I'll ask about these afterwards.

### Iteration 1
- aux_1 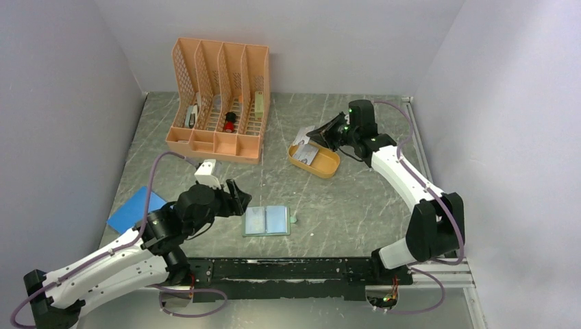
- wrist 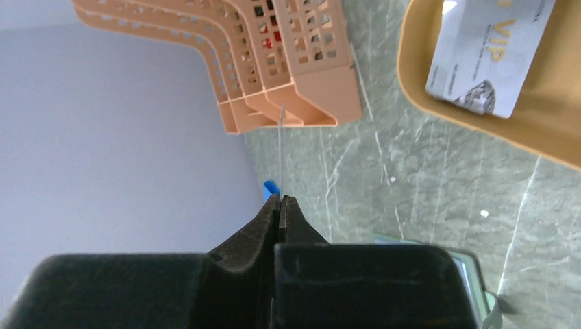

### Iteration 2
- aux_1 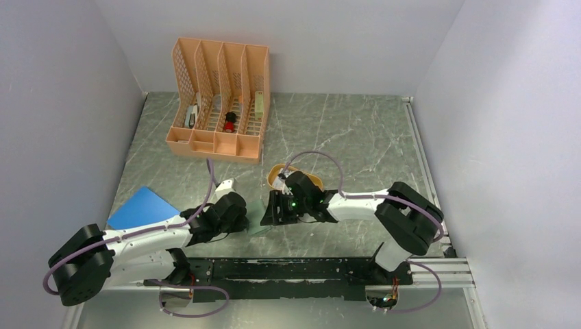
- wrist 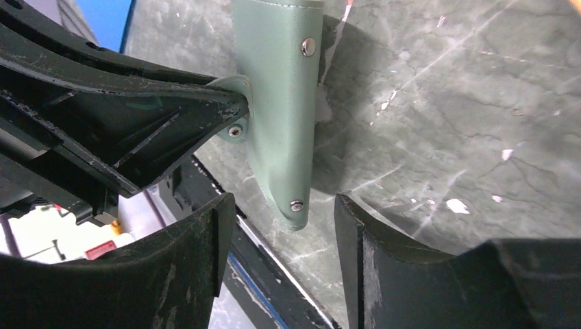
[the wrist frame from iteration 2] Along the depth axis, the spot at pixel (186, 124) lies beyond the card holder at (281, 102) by 4.0 cm.
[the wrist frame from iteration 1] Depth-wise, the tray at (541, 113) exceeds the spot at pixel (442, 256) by 18.1 cm.
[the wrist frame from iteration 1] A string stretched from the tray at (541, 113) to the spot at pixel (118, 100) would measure 78.5 cm.
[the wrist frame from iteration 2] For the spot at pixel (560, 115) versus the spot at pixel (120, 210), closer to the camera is the spot at pixel (560, 115).
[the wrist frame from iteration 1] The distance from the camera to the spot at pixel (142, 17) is 47.4 cm.
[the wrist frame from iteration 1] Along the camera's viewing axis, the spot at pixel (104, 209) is 68.0 cm out.
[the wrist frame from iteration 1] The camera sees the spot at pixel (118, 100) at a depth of 70.4 cm.
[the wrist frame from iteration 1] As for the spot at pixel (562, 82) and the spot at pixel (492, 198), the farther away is the spot at pixel (492, 198).
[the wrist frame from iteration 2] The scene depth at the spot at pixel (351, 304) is 10.1 cm.
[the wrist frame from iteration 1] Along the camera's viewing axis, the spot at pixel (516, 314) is 28.8 cm out.
